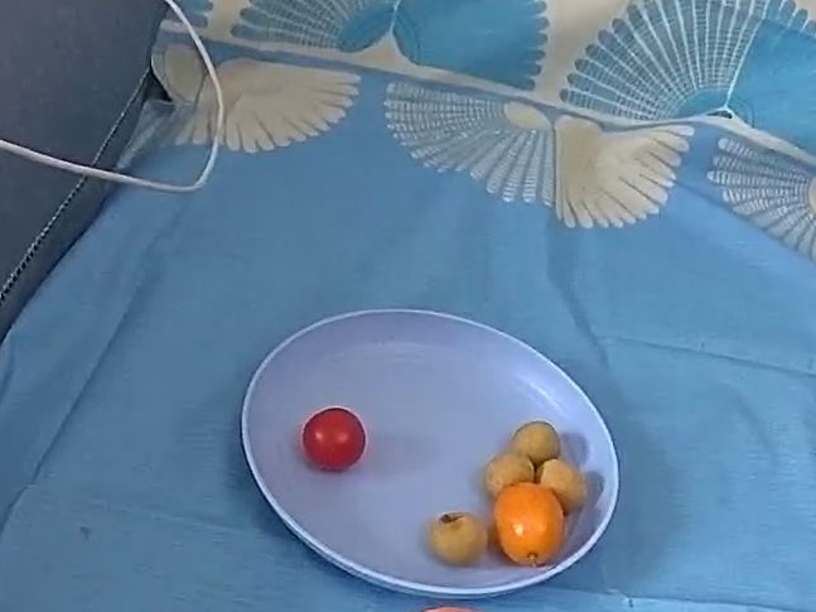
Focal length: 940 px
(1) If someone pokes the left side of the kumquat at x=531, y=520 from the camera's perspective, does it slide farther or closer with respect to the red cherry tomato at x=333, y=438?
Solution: farther
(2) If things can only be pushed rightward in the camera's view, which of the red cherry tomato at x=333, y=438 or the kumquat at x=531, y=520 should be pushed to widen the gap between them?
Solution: the kumquat
